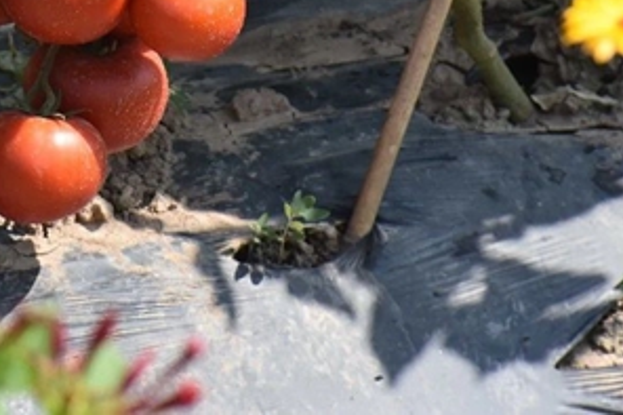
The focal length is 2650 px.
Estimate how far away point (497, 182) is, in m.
1.513
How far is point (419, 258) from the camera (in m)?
1.473
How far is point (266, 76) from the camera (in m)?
1.617
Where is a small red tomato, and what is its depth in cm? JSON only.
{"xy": [106, 89], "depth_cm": 140.3}
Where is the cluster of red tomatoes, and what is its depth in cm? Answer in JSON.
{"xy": [66, 3], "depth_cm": 135.0}
